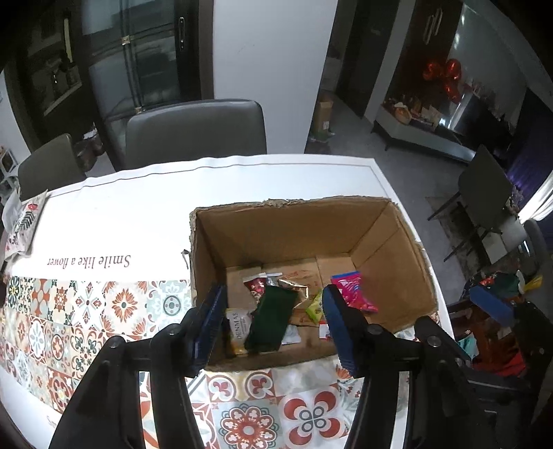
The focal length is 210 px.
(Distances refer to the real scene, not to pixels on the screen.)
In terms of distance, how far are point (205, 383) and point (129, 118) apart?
149.7 centimetres

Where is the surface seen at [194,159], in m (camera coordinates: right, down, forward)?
(-0.199, -0.189, 0.484)

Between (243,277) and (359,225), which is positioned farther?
(243,277)

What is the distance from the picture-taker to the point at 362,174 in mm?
488

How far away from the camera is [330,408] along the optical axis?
0.221 m

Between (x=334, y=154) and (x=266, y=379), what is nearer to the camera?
(x=266, y=379)

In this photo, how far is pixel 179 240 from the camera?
1.126 feet

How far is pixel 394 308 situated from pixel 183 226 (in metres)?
0.364

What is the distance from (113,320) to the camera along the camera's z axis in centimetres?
25.1

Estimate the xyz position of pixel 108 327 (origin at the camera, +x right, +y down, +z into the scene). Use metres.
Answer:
(-0.269, 0.151, 0.243)

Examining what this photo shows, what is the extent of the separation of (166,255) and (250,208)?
8.23 inches

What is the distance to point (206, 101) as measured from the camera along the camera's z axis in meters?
0.431

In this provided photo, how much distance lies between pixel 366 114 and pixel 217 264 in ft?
8.841

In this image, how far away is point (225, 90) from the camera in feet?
3.069

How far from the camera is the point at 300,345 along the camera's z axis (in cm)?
25.5

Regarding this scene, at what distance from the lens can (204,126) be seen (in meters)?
0.448

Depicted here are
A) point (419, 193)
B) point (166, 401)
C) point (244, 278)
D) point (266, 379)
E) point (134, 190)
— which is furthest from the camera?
point (419, 193)
